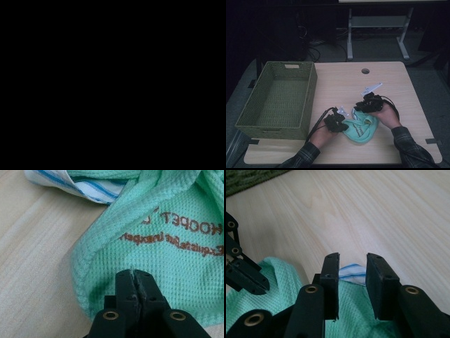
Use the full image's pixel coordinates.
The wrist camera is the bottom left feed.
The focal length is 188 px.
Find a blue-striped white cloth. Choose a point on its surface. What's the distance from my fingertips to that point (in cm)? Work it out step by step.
Where the fingertips would meet: at (131, 286), depth ≈ 11.4 cm
Blue-striped white cloth: at (79, 183), depth ≈ 12.5 cm
Forward = object depth - fingertip depth = 12.5 - 11.4 = 1.1 cm
Right of the fingertips ≈ -3.4 cm
Down from the fingertips ≈ -6.8 cm
Distance = √(forward² + right² + down²) = √(1.1² + (-3.4)² + (-6.8)²) = 7.7 cm
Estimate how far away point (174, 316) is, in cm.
6.8
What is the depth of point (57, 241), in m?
0.12
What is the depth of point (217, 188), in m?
0.13
